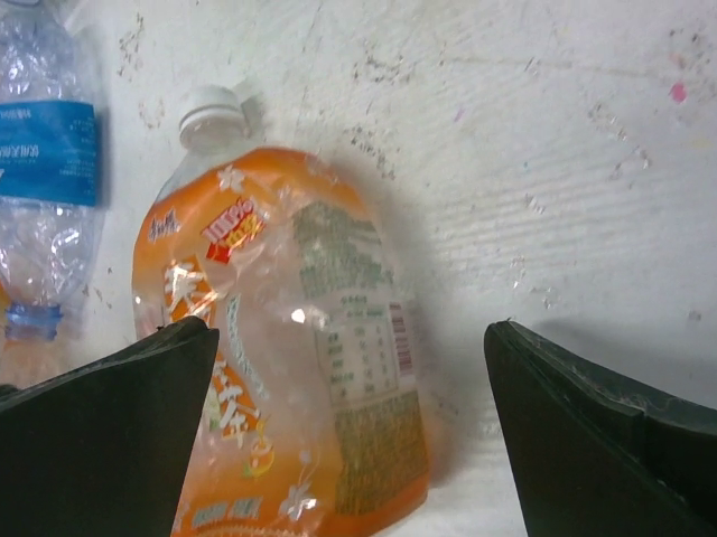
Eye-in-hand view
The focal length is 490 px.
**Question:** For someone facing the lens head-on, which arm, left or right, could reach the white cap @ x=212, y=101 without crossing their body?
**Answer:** right

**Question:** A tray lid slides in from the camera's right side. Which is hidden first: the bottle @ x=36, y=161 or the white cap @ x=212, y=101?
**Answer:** the white cap

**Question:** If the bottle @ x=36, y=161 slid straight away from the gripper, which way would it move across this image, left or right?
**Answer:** left

